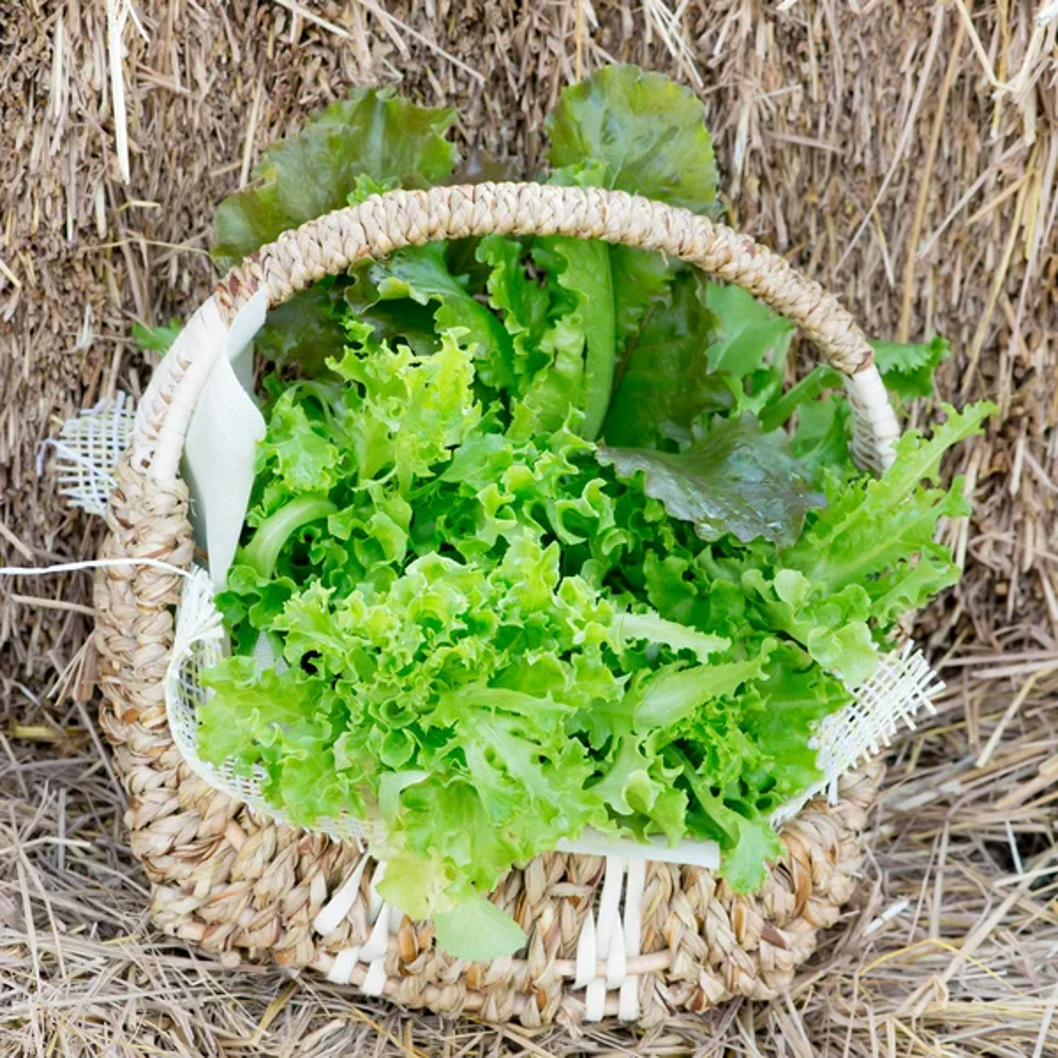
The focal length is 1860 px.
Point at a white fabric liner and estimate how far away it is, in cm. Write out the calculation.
Position in the image: (221, 533)
Edges: (52, 441), (856, 766)
Apparent size = sqrt((856 - 52)^2 + (766 - 441)^2) = 867 px
Actual size: about 37.1 cm
Depth = focal length * actual size / apparent size = 1860 * 37.1 / 867 = 79.6 cm
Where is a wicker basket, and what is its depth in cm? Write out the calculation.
Position in the image: (335, 882)
Edges: (378, 198), (505, 1016)
Apparent size = sqrt((505 - 378)^2 + (1016 - 198)^2) = 828 px
Actual size: about 35.9 cm
Depth = focal length * actual size / apparent size = 1860 * 35.9 / 828 = 80.6 cm
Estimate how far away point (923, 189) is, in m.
0.944
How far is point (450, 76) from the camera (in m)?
0.896
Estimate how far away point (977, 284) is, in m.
0.964
